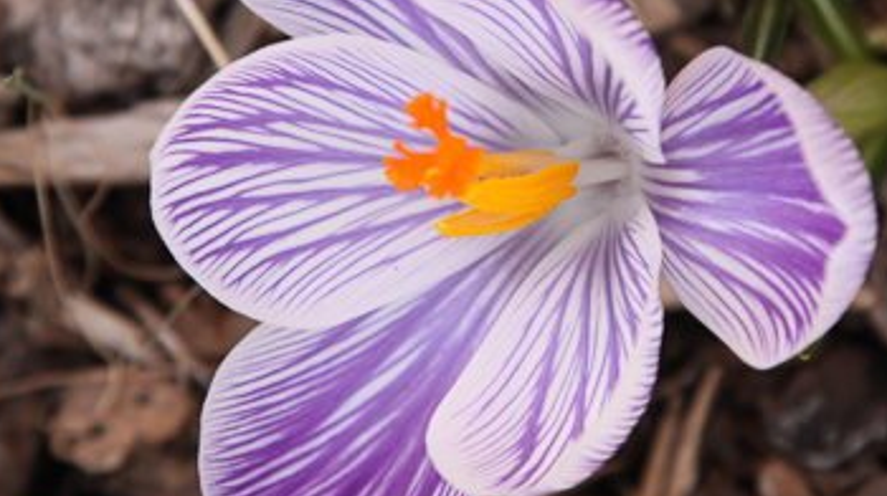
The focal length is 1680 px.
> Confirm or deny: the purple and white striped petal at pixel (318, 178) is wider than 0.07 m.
Nope
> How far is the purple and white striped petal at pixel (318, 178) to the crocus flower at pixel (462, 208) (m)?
0.015 m
